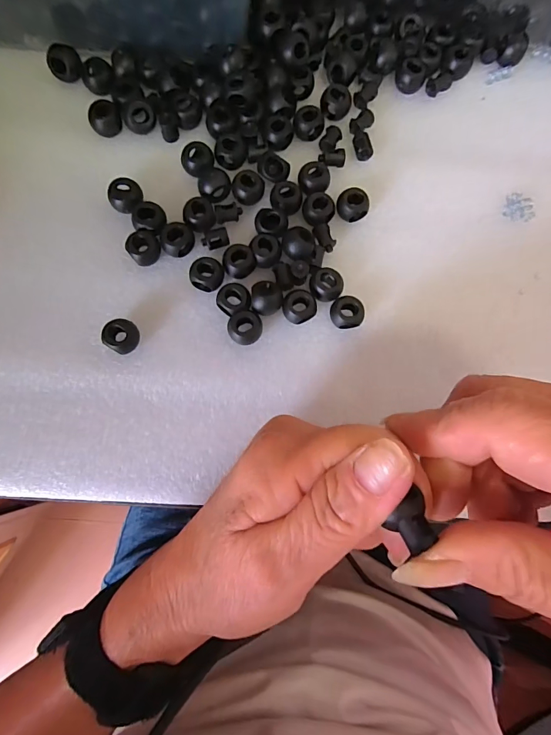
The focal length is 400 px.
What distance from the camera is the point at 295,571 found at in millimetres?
122

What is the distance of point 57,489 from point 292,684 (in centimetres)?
17.8

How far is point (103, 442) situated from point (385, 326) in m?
0.16

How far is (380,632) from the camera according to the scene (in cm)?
28.6

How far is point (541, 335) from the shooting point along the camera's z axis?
8.71 inches

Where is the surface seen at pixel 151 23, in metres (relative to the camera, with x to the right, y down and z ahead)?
(-0.067, -0.187, 0.218)

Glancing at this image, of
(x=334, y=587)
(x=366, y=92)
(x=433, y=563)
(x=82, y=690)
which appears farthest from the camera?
(x=334, y=587)

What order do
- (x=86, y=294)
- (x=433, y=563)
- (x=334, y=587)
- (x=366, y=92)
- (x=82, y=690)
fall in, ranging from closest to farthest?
(x=433, y=563)
(x=82, y=690)
(x=86, y=294)
(x=366, y=92)
(x=334, y=587)

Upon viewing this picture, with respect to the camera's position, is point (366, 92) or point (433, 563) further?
point (366, 92)

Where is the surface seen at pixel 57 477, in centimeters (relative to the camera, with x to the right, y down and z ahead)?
(-10.7, 5.4, 19.6)

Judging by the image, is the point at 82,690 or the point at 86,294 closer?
the point at 82,690

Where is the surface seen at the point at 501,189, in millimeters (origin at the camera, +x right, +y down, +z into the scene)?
(134, -105, 237)

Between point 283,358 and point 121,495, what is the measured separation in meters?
0.11

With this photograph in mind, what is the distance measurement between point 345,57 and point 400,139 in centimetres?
5.5

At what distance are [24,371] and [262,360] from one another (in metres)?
0.12

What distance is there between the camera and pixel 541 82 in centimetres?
25.0

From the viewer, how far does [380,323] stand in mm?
218

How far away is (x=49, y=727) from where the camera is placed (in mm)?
167

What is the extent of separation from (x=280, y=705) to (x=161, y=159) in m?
0.32

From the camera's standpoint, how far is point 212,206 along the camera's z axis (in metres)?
0.21

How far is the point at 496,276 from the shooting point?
227mm

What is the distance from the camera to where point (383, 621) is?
296 mm

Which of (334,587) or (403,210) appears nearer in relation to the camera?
(403,210)
